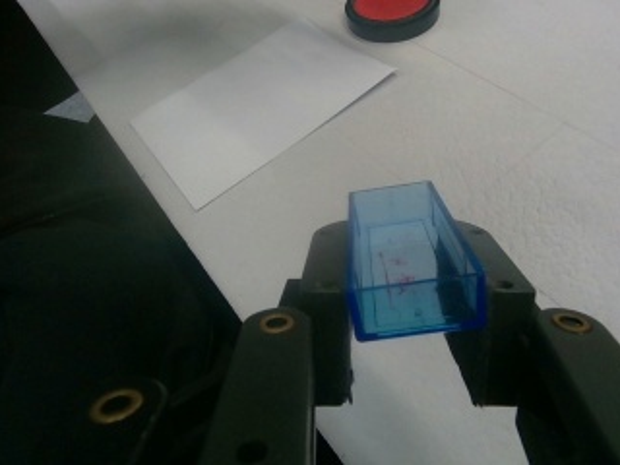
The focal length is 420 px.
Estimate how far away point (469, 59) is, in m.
0.27
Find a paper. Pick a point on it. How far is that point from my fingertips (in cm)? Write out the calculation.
Where the fingertips would meet: pixel (392, 256), depth ≈ 11.2 cm
Paper: pixel (225, 124), depth ≈ 27.2 cm
Ahead = object depth - fingertip depth = 27.2 - 11.2 = 16.0 cm
Right of the fingertips ≈ -9.5 cm
Down from the fingertips ≈ -7.6 cm
Straight-line distance = sqrt(ahead^2 + right^2 + down^2) = sqrt(16.0^2 + (-9.5)^2 + (-7.6)^2) = 20.1 cm
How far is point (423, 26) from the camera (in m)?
0.29
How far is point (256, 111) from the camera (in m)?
0.28
